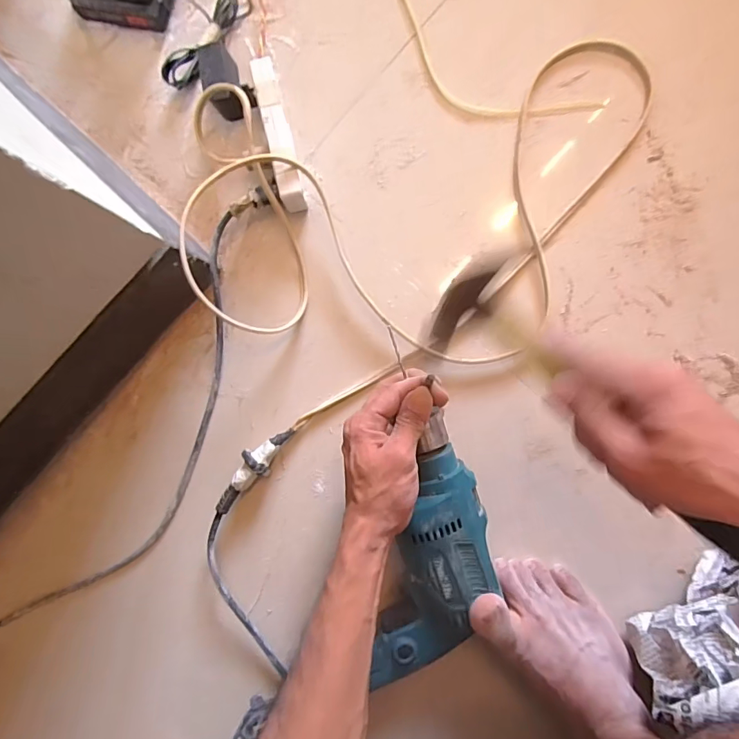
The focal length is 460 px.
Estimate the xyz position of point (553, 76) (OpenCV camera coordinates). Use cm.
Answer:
(18.6, -29.5, 46.7)

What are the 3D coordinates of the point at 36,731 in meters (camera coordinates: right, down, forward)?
(-0.360, 0.391, 0.500)

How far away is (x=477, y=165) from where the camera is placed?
1.572 ft

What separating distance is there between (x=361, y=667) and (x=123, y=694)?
33.5 cm

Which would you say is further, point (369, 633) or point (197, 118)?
point (197, 118)

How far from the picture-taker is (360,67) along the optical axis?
1.622 feet

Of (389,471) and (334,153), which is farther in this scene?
(334,153)

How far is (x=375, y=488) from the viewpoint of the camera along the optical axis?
35.9cm

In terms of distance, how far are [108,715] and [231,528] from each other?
246mm

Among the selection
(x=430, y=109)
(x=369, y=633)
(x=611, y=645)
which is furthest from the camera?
(x=430, y=109)

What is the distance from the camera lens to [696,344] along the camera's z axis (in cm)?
47.3

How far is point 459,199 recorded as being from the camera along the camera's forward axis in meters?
0.484

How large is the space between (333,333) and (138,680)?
42.6cm

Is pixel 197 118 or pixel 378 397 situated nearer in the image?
pixel 378 397

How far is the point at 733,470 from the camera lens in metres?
0.240

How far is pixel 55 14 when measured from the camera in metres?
0.519

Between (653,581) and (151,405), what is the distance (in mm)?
550

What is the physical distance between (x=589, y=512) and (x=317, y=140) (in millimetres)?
484

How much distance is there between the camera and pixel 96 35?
51.2 centimetres

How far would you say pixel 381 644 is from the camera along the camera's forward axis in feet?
1.407

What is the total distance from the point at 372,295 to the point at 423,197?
119mm

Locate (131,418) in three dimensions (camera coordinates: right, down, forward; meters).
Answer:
(-0.260, 0.053, 0.505)

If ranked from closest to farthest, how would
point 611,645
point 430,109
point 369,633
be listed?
point 369,633, point 611,645, point 430,109
